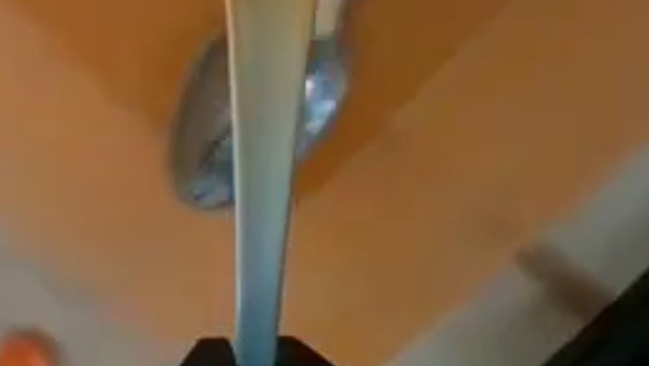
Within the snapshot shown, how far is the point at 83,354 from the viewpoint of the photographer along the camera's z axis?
8.53 inches

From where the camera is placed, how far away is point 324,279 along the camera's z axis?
21.3 centimetres

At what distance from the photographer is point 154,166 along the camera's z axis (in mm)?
197

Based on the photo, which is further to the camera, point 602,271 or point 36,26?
point 602,271

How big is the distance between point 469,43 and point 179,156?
7.2 cm

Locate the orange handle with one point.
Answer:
[246, 322]

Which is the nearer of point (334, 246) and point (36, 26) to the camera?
point (36, 26)

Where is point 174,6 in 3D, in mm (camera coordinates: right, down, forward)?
(-34, -40, 183)

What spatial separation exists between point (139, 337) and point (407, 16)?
4.24 inches

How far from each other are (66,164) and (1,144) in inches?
0.66

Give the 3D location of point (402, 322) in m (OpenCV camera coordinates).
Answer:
(0.020, 0.037, 0.221)

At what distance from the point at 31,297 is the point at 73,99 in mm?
58

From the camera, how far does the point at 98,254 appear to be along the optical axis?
20.5 cm

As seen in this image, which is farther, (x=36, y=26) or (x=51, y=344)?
(x=51, y=344)

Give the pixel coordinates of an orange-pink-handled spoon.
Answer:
[256,78]

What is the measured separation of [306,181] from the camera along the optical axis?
201 millimetres

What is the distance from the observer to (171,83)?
0.19 m

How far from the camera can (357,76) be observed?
0.632ft

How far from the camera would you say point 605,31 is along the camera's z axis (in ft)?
0.64
